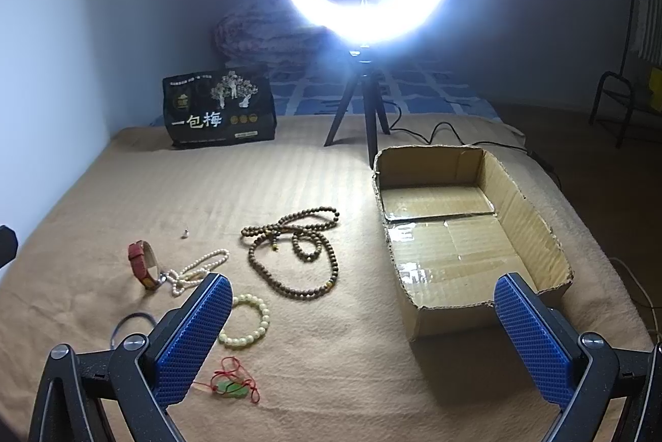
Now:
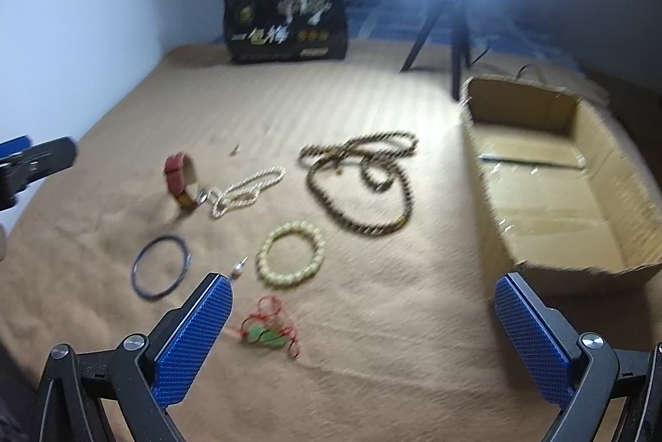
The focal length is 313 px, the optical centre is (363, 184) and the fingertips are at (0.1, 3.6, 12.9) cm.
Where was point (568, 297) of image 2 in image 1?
[479, 329]
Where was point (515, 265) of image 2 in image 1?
[416, 310]
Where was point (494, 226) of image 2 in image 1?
[400, 282]
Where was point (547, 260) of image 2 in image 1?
[455, 300]
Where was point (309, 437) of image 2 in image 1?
out of view
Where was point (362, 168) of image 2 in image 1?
[294, 242]
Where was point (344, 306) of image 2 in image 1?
[290, 358]
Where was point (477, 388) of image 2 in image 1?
[409, 410]
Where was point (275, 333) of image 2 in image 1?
[239, 384]
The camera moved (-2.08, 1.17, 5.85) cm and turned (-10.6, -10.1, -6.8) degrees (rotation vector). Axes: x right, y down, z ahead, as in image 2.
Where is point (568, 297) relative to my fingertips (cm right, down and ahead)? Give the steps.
In image 1: (479, 329)
Lens distortion: too large to triangulate
Estimated depth ≈ 20.3 cm
Right of the camera ≈ 16.8 cm
Down from the camera ≈ 9.3 cm
Offset = (right, down, depth) - fingertips = (16.8, 9.3, 20.3) - (0.1, 3.6, 12.9) = (16.7, 5.7, 7.4) cm
Would the fingertips close on that exact spot? no
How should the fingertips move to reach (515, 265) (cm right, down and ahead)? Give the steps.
In image 1: (416, 310)
Lens distortion: too large to triangulate
Estimated depth ≈ 17.1 cm
Right of the camera ≈ 9.3 cm
Down from the camera ≈ 4.9 cm
Offset = (right, down, depth) - fingertips = (9.3, 4.9, 17.1) - (0.1, 3.6, 12.9) = (9.2, 1.3, 4.2) cm
Would the fingertips close on that exact spot? no
